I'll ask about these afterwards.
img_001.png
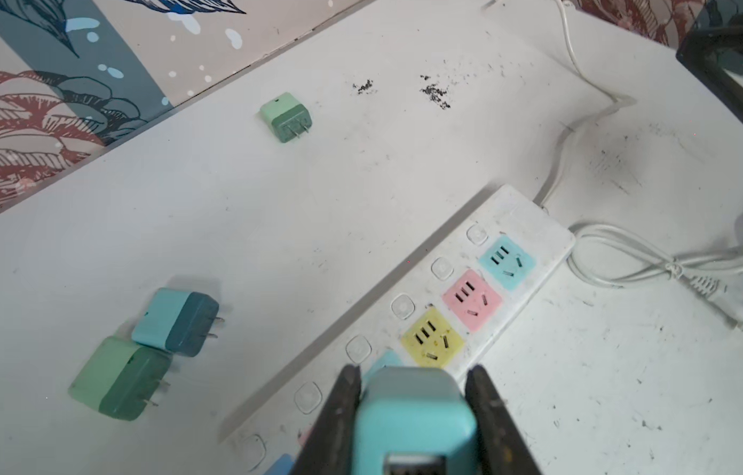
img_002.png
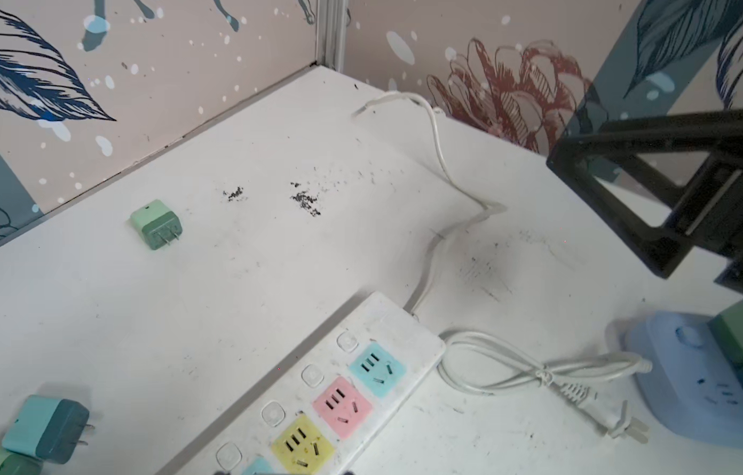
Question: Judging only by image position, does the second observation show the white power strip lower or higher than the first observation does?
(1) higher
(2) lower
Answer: 2

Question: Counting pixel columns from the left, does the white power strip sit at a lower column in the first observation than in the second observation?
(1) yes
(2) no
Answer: 2

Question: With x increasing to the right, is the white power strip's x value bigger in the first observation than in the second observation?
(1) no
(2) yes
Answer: 2

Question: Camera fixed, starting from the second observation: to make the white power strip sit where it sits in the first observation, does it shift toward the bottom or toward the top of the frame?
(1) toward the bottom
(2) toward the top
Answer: 2

